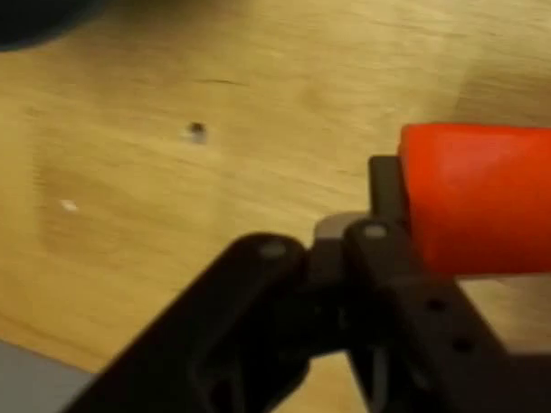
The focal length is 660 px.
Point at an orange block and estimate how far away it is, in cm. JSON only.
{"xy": [502, 198], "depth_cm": 14.5}
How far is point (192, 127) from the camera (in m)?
0.276
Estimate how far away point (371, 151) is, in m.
0.254
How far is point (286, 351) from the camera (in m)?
0.117
